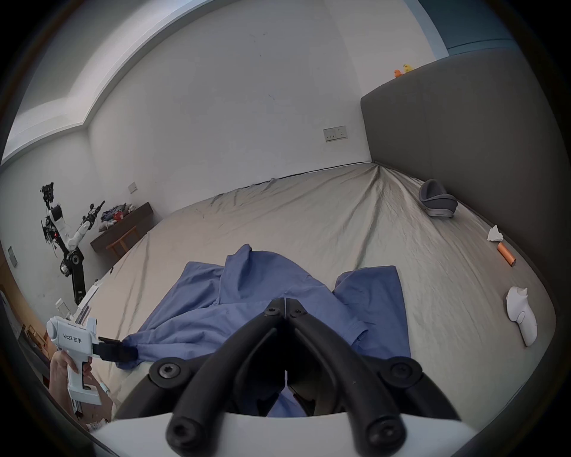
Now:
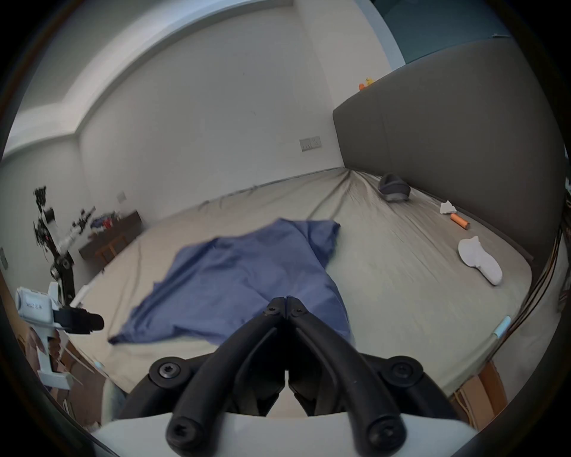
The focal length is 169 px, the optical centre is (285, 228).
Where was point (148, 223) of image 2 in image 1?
[160, 215]
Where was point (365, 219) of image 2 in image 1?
[409, 242]
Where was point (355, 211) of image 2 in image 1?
[394, 227]
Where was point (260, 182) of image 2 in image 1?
[278, 174]
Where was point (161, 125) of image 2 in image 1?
[171, 113]
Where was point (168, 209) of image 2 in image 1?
[181, 201]
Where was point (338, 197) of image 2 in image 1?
[372, 203]
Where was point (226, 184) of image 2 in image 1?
[242, 175]
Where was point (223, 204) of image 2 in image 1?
[238, 199]
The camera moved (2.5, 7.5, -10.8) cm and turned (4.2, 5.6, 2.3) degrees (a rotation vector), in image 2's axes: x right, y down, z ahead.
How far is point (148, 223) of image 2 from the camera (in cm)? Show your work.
Same point in image 1: (160, 215)
Lens distortion: too large to triangulate
Depth ≈ 156.6 cm
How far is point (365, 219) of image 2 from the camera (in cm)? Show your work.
Same point in image 1: (409, 242)
Lens distortion: too large to triangulate
Depth ≈ 47.4 cm
